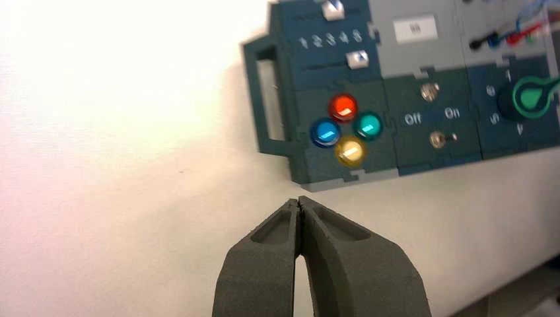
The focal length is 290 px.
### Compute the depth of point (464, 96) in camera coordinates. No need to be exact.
About 33 centimetres.

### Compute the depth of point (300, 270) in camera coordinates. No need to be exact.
About 39 centimetres.

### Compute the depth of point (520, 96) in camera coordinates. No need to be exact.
About 31 centimetres.

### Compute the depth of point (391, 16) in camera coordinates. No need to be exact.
About 32 centimetres.

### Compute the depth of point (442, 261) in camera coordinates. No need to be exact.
About 40 centimetres.

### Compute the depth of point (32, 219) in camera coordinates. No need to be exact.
About 37 centimetres.

